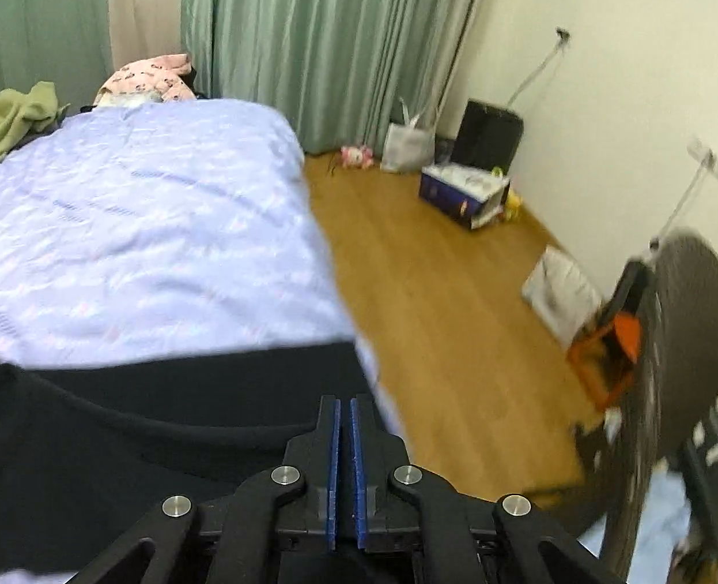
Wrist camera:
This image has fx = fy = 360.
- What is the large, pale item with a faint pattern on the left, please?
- A bedspread on a bed.
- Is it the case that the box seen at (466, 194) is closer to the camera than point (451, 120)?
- Yes
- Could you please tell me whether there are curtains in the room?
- Yes, there are curtains hanging at the back of the room.
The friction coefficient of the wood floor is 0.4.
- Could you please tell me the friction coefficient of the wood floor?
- The friction coefficient of the wood floor is 0.4.
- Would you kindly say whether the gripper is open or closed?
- It is closed.
